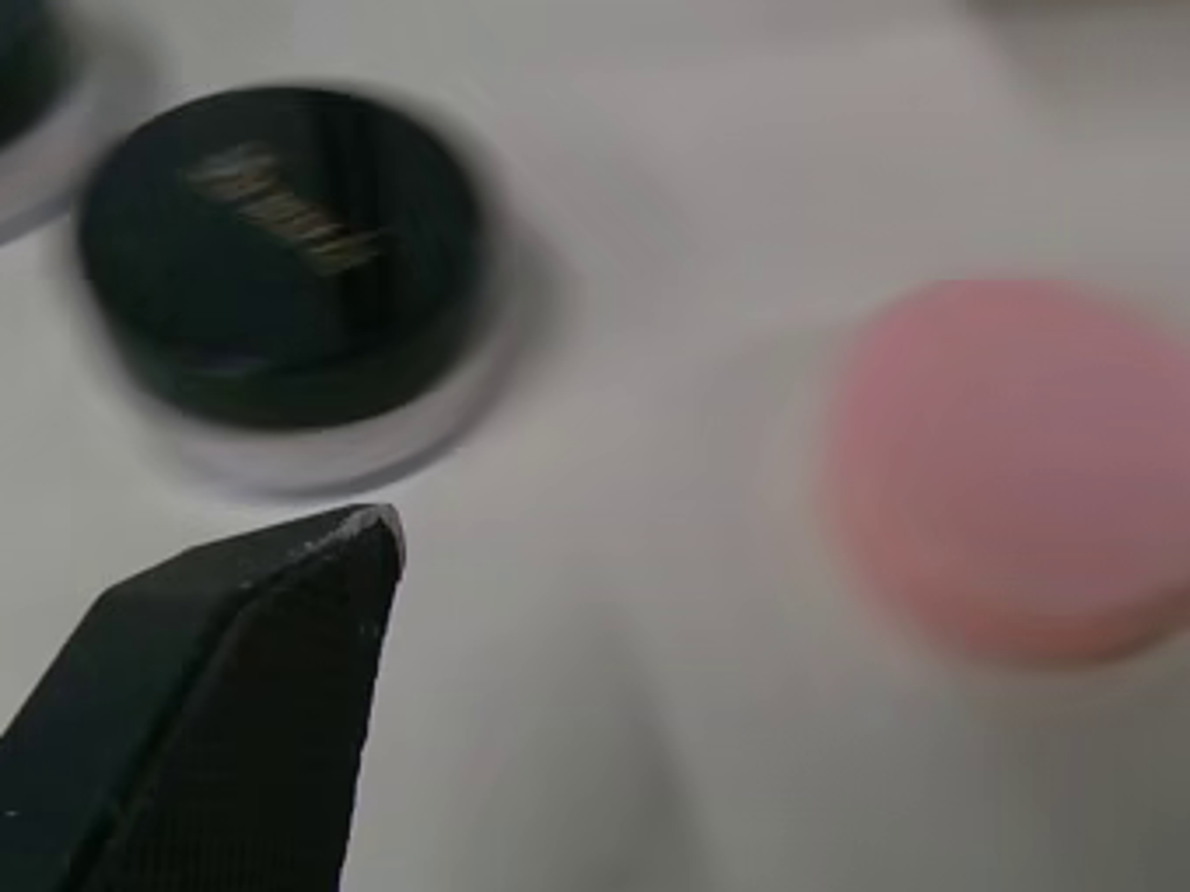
Relative to the camera, where is the black-lidded compact? Axes are x right, y up, z forward; units are millimeters. -> -52, 22, 162
Roughly where is the round pink makeup sponge relative to the camera, in millimeters? Use x right, y up, z forward for the axes and give x, y, z. -> 28, -11, 165
